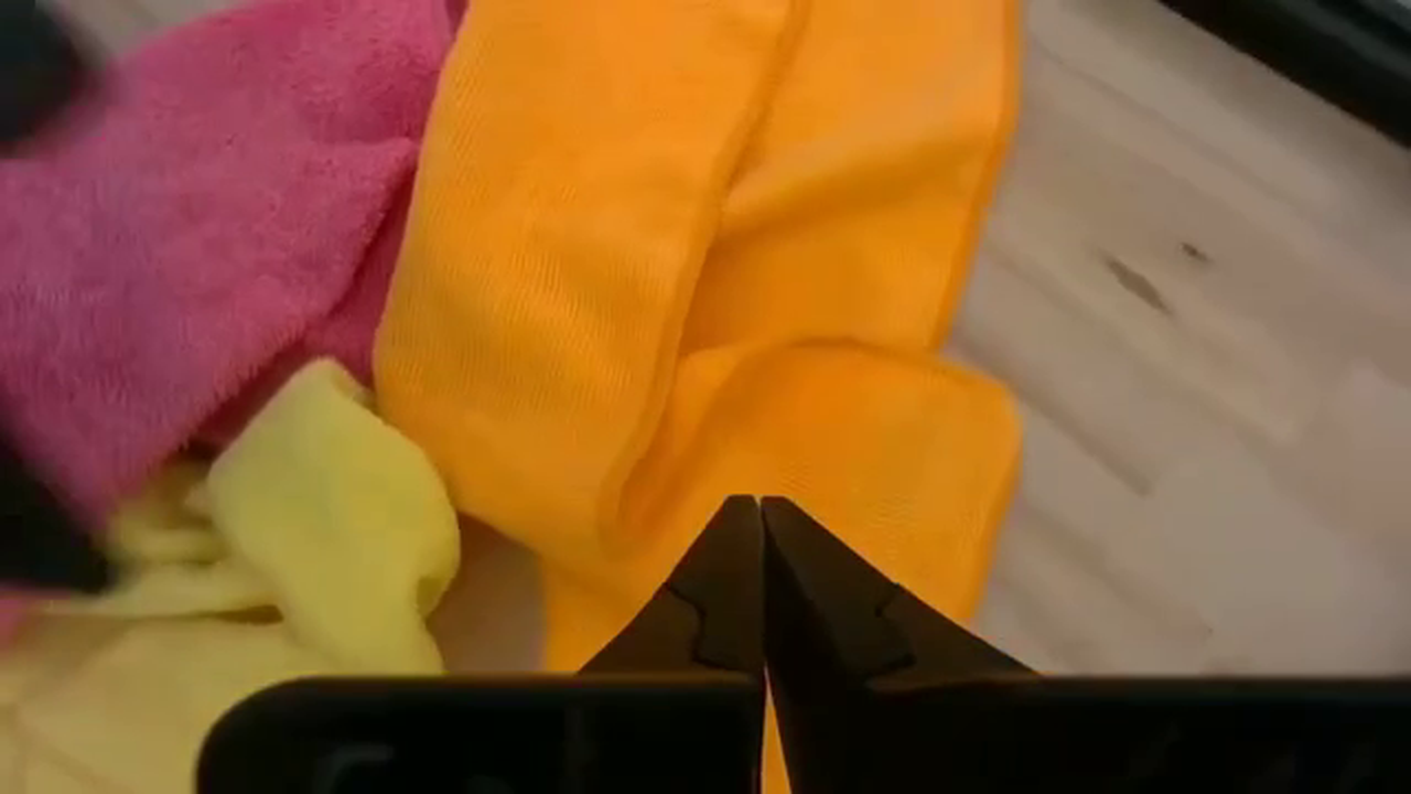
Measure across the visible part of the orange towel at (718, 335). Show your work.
Physical size ≈ 18.3 cm
Endpoints: (380, 335), (942, 335)
Size in pixels = 942 - 380 = 562 px
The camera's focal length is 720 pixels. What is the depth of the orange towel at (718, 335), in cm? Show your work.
Depth = focal length * physical size / size in pixels = 720 * 18.3 / 562 = 23.4 cm
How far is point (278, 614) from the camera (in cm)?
21.5
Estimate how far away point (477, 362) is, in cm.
22.2
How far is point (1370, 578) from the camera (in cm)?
20.9
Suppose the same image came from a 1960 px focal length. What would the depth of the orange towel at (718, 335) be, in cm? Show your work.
Depth = focal length * physical size / size in pixels = 1960 * 18.3 / 562 = 63.8 cm
